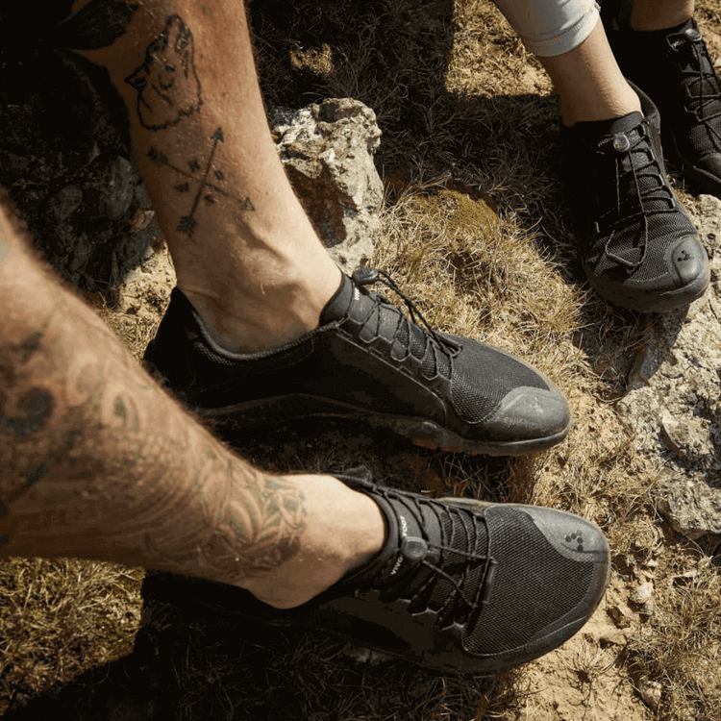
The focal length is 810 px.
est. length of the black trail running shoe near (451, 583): 26.9 centimeters
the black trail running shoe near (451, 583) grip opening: 10.6 centimeters
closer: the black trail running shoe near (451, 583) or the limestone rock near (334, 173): the black trail running shoe
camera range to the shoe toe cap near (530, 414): 54.1 centimeters
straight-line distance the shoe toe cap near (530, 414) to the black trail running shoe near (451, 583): 12.6 centimeters
